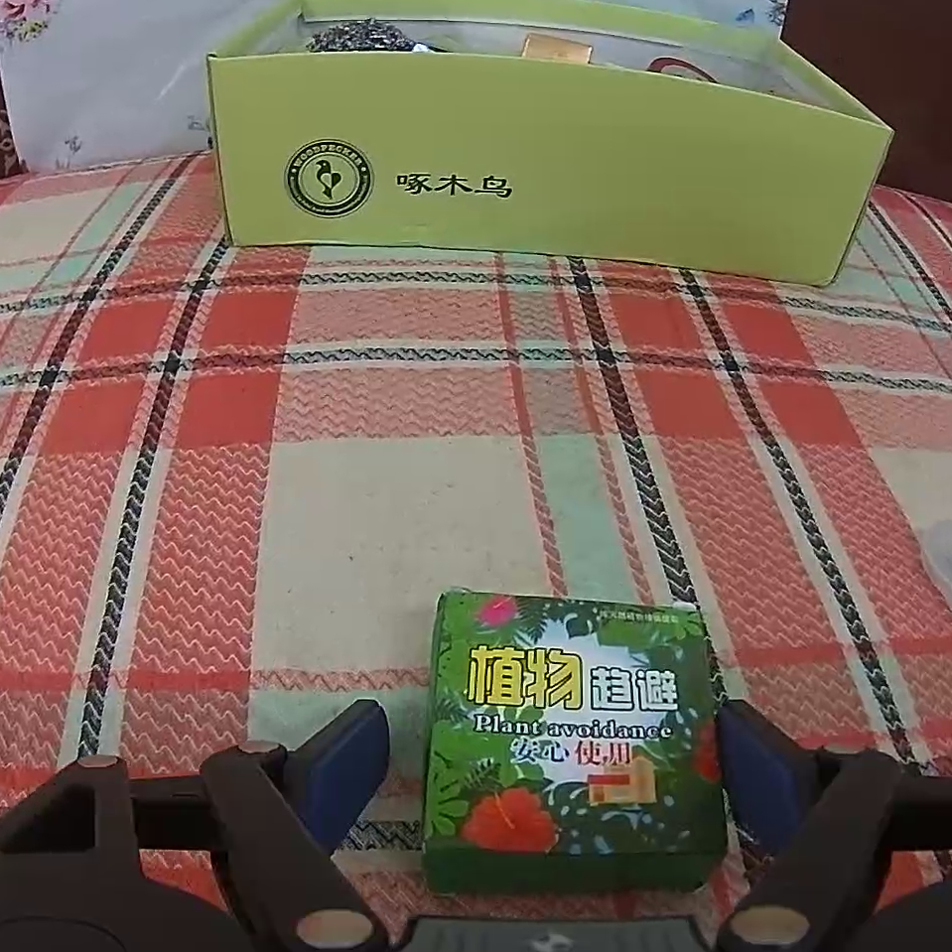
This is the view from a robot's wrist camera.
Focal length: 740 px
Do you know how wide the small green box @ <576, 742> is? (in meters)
approximately 0.056 m
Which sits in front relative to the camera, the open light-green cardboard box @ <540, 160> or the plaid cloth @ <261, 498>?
the plaid cloth
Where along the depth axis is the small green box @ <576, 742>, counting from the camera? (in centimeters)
approximately 13.5 cm
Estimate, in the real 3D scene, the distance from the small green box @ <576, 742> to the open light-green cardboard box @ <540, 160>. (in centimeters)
approximately 22.5 cm
